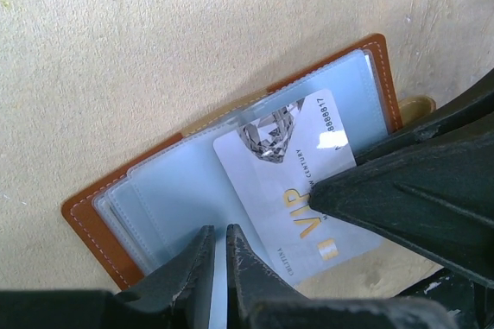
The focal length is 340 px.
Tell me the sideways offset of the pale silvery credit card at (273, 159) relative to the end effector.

Right by 2.4cm.

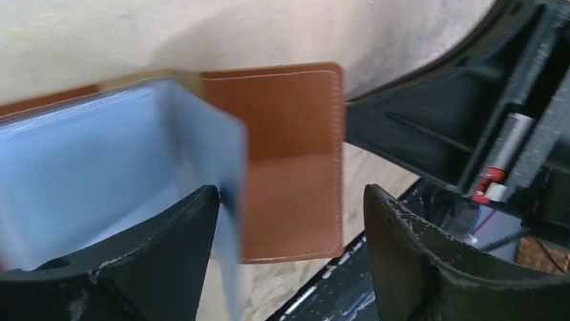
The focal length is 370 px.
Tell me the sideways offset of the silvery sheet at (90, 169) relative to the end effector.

Left by 8.0cm.

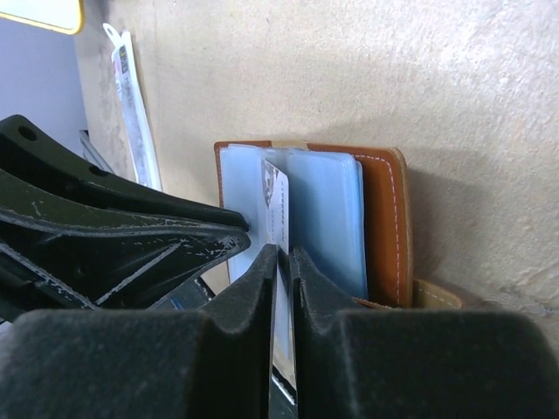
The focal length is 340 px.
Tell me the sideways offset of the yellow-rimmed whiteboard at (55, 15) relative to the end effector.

Left by 24.7cm.

